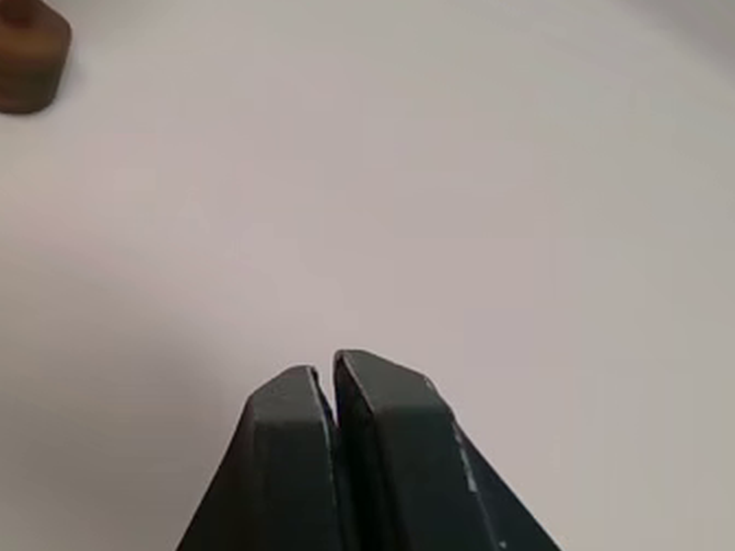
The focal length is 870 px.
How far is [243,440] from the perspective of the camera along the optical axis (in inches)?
2.96

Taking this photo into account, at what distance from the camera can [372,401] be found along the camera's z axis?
0.08m

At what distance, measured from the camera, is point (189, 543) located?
2.58 inches

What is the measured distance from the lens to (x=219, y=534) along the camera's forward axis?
0.218 ft

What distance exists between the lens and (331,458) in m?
0.07

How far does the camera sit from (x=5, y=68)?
18.7cm
